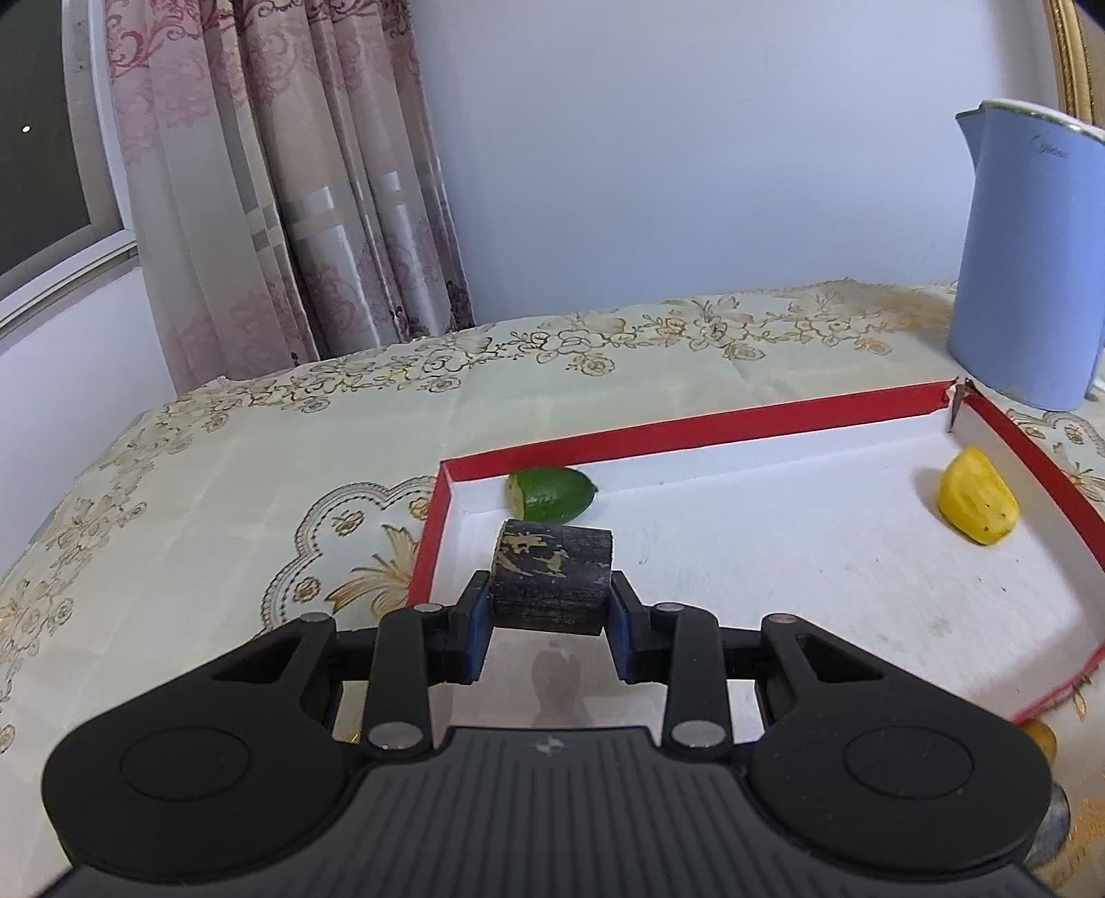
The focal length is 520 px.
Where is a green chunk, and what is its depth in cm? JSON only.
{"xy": [543, 494], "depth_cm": 23.7}
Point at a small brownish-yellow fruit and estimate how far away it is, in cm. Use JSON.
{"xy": [976, 500], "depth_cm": 18.6}
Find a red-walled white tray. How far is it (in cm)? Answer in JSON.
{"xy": [803, 510], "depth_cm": 23.2}
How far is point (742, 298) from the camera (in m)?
0.475
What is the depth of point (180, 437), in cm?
42.3
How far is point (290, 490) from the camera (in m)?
0.321
